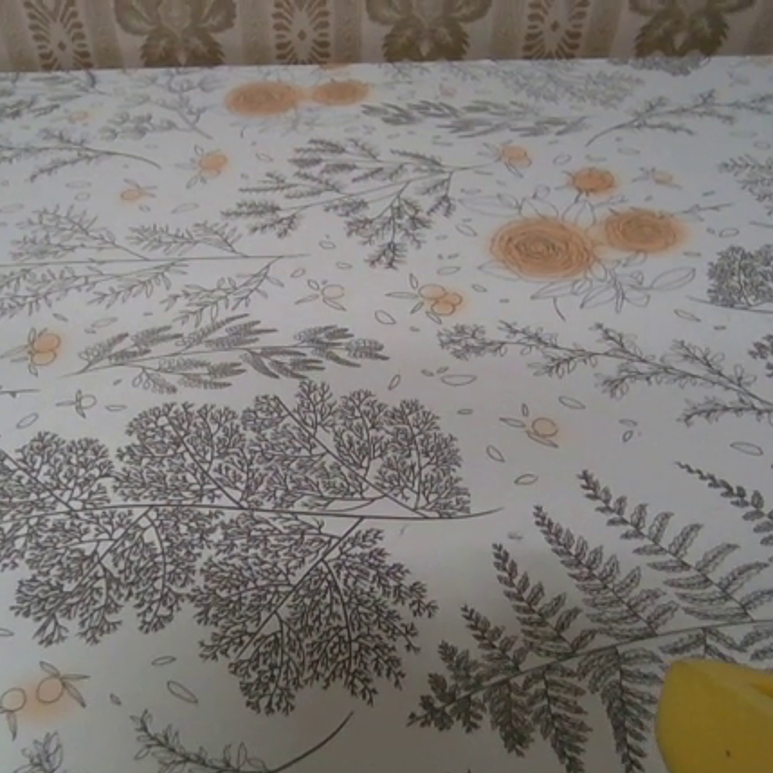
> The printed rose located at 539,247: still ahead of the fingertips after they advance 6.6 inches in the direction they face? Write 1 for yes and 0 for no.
1
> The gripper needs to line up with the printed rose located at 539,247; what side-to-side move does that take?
Right: 3.7 inches.
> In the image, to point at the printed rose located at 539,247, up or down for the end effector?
Up.
